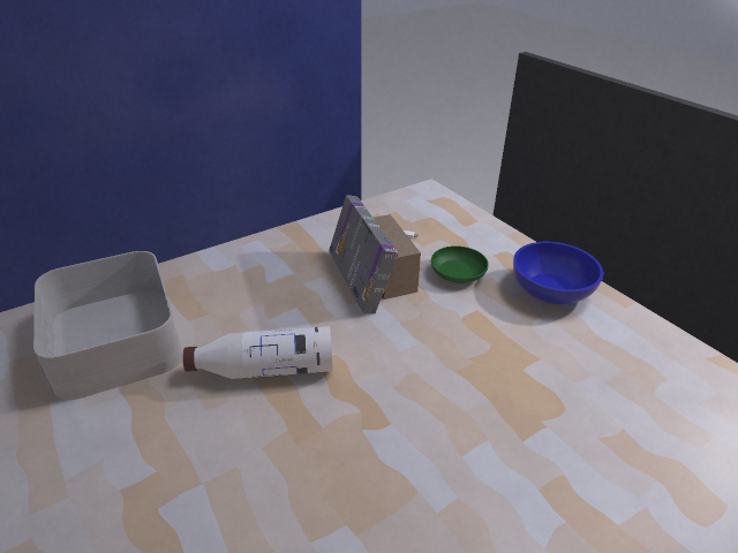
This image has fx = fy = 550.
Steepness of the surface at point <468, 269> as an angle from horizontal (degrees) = 2 degrees
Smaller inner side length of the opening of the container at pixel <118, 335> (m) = 0.15 metres
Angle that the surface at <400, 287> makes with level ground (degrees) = 90 degrees
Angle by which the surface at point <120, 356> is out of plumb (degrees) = 0 degrees
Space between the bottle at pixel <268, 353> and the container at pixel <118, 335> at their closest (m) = 0.02 metres
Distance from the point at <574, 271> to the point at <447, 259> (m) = 0.20 metres
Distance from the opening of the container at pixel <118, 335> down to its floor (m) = 0.07 metres
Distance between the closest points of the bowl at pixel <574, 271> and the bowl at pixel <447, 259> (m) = 0.04 metres
